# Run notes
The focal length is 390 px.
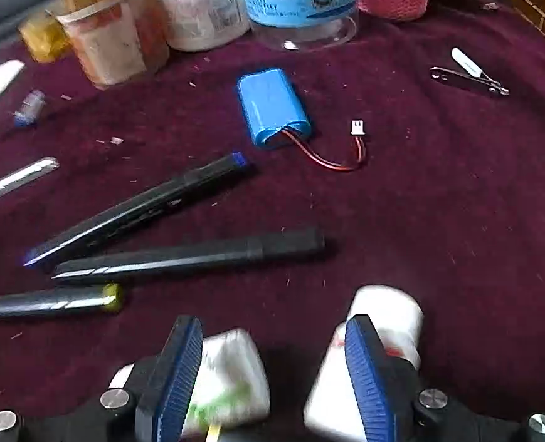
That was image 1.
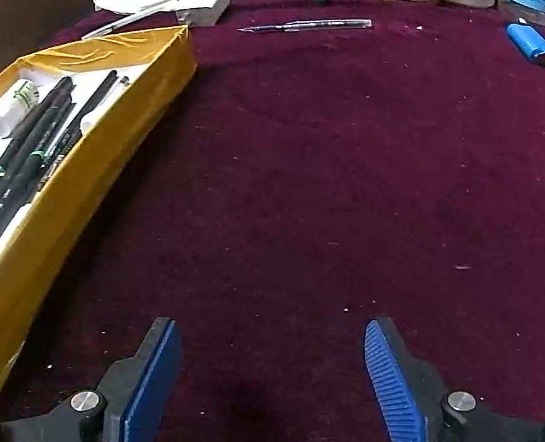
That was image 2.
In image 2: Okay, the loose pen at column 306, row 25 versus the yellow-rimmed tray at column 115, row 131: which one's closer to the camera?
The yellow-rimmed tray is in front.
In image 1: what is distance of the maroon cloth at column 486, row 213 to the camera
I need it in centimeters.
Roughly 18.0cm.
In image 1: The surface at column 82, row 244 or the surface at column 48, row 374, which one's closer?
The surface at column 48, row 374, it seems.
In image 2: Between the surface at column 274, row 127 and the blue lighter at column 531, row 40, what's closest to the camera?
The nearer one is the surface at column 274, row 127.
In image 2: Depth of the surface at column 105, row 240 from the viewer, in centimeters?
Around 19.8cm.
